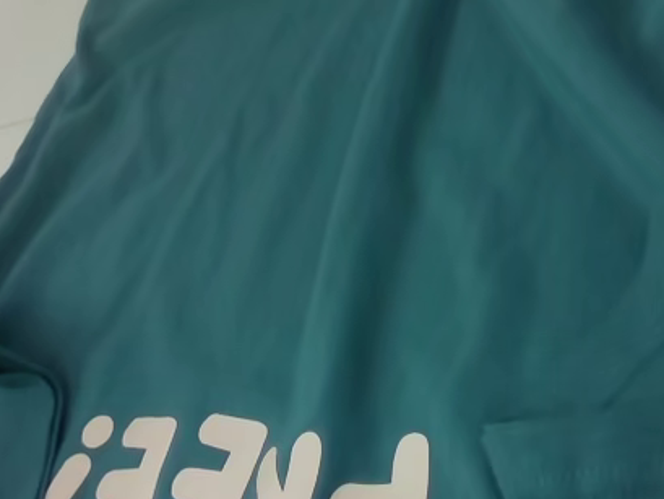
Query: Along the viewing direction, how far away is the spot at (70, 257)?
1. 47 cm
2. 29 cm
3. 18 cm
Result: 1
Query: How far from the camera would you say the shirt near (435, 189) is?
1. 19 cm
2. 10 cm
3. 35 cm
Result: 3
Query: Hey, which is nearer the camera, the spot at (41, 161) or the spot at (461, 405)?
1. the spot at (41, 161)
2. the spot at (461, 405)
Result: 2
